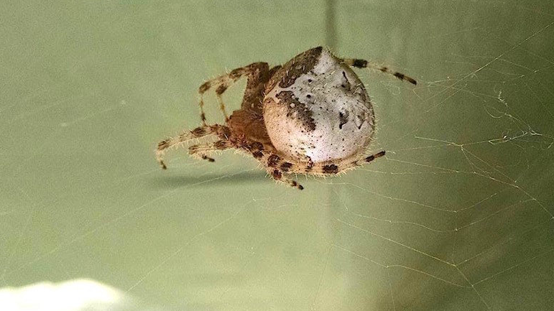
> To pick up the spider, how wide is it across? Report lengths in mm.
14 mm
> What is the depth value of the spider? Report lengths in mm.
61 mm
> What's the span of the spider along its longest direction? Report lengths in mm.
29 mm
